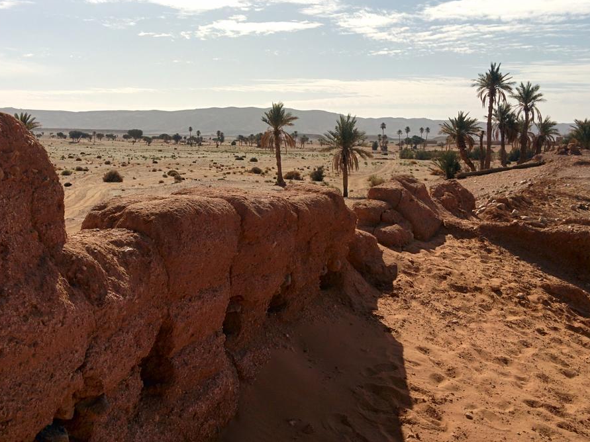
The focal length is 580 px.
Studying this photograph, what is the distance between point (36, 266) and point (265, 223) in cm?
284

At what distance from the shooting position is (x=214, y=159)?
54.0 meters

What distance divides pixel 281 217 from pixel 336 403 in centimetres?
205

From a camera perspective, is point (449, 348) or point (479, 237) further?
point (479, 237)

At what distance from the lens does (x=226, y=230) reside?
529 centimetres

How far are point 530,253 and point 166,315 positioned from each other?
35.0 feet

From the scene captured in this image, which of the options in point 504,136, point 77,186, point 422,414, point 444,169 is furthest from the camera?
point 504,136

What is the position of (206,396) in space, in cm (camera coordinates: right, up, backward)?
(-76, -150, -488)

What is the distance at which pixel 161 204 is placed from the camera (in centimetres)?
482

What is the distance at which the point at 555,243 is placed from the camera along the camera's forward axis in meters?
13.1

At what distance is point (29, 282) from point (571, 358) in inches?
317

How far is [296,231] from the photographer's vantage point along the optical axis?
692 cm

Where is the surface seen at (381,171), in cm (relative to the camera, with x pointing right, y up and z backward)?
(686, 397, -4750)

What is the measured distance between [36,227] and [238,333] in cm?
273

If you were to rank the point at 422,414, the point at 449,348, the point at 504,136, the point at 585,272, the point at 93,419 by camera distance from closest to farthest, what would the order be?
the point at 93,419 → the point at 422,414 → the point at 449,348 → the point at 585,272 → the point at 504,136

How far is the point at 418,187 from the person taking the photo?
14.9 meters

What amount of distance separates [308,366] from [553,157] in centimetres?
2758

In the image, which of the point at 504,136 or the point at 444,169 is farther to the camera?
the point at 504,136

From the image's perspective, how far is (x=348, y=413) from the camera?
5.96 m

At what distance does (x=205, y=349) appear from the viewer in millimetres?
5025

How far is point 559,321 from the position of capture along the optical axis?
33.6ft

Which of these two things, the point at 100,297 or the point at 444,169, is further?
the point at 444,169

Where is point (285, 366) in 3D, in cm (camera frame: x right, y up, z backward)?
(-11, -154, -611)
